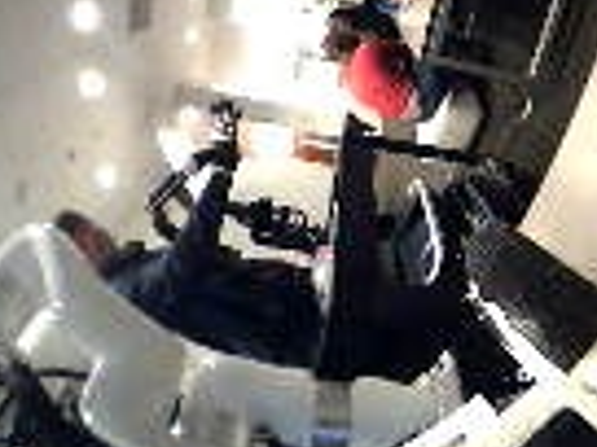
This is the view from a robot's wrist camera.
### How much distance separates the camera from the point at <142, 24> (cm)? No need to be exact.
387 cm.

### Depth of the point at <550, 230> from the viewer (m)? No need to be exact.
0.31 m.

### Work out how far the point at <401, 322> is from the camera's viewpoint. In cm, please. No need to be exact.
61 cm.

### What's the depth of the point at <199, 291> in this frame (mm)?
1081 mm.

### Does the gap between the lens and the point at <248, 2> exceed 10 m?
Nope.

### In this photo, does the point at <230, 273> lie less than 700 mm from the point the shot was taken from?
Nope.

